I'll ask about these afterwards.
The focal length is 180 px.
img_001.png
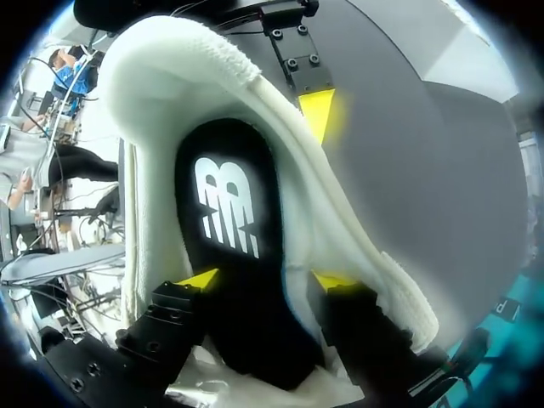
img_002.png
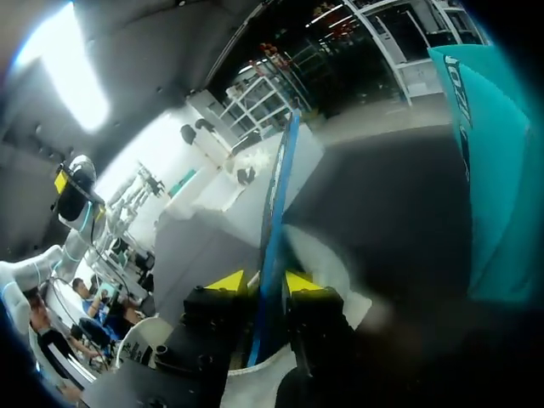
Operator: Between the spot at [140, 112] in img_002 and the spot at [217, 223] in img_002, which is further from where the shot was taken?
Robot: the spot at [140, 112] in img_002
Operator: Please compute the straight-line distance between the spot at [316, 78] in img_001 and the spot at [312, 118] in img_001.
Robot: around 21 mm
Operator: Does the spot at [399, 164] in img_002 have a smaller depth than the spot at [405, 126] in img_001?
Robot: nope
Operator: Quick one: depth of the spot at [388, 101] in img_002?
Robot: around 2040 mm
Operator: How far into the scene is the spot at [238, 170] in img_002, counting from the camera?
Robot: around 525 mm
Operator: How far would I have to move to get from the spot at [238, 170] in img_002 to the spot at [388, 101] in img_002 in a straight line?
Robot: around 3001 mm
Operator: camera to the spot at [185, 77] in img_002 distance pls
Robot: around 3481 mm
